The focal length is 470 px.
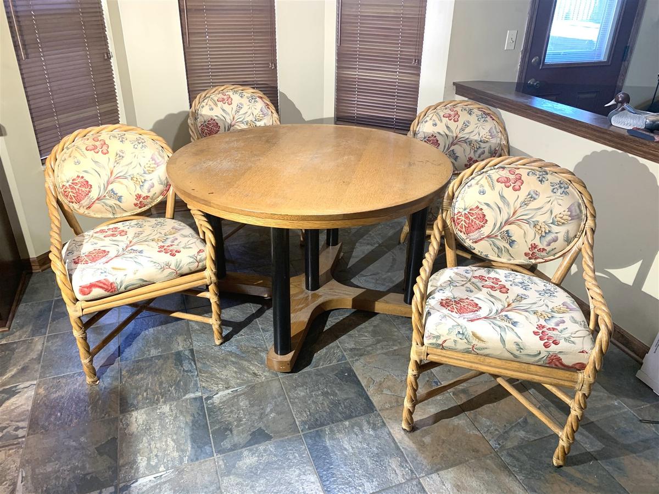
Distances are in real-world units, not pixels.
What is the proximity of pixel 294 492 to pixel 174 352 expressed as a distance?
0.85 metres

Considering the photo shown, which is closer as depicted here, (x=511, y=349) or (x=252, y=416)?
(x=511, y=349)

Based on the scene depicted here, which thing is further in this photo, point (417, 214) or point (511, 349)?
point (417, 214)

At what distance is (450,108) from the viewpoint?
8.45ft

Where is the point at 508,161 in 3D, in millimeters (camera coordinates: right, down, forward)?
(636, -305, 1650)

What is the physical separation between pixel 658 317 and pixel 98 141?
8.05ft

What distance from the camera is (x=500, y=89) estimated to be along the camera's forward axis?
273cm

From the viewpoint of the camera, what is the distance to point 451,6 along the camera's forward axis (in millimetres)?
2672

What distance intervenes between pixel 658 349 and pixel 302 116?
8.07ft

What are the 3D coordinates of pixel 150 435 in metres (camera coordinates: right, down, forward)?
(-0.62, 0.66, 1.62)

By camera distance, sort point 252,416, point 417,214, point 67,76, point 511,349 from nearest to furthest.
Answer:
point 511,349
point 252,416
point 417,214
point 67,76

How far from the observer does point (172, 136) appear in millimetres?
3070

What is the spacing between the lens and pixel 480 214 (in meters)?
1.65

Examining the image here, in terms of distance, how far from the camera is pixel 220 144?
2070 mm

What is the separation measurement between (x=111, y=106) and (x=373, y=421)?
236cm

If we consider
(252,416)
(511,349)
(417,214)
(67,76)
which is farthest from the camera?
(67,76)

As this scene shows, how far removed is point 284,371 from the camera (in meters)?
1.90

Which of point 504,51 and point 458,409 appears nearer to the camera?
point 458,409

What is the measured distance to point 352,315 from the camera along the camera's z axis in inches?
89.9

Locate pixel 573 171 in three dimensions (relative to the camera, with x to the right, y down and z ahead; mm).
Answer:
(1158, -358, 2207)

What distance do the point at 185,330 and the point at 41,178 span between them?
3.93 feet

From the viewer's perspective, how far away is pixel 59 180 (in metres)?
1.91

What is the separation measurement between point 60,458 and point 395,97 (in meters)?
2.67
